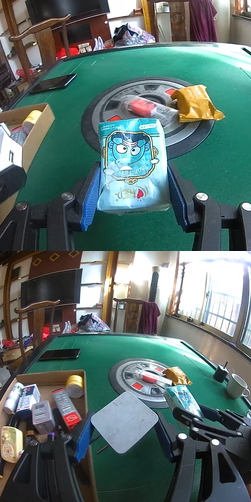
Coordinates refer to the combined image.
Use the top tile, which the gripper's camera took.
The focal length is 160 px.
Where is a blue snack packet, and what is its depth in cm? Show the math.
Pixel: (133, 163)
Edge pixels: (100, 168), (167, 163)
Size in pixels = √((167 - 100)² + (168 - 163)²) = 67 px
Physical size ≈ 4.8 cm
Depth = focal length · physical size / size in pixels = 160 · 4.8 / 67 = 11.5 cm
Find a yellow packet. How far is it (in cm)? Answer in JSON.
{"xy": [196, 104], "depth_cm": 21.1}
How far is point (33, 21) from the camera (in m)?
1.619
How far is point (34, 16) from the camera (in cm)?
157.0
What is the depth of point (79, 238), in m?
0.127
